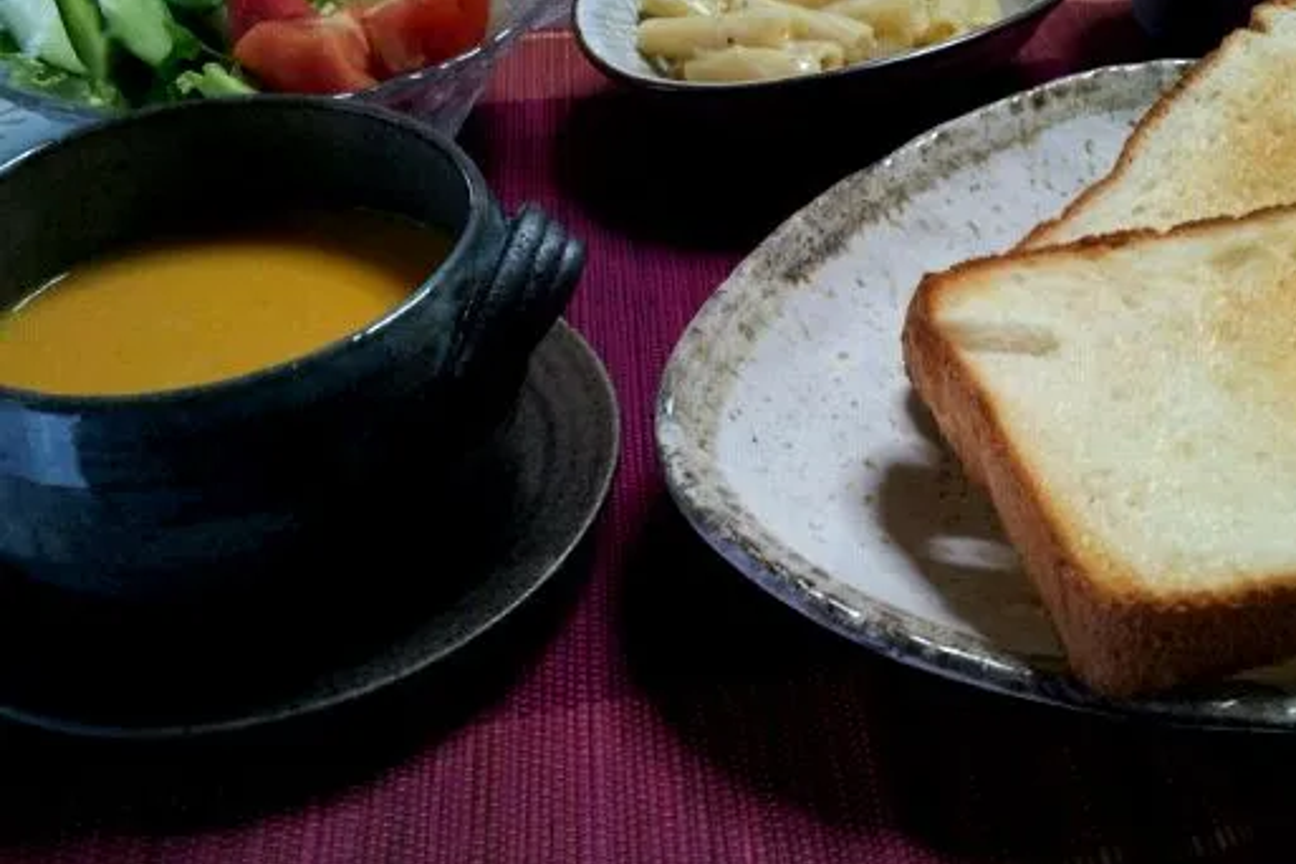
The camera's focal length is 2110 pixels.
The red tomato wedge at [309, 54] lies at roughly 54 cm from the camera.
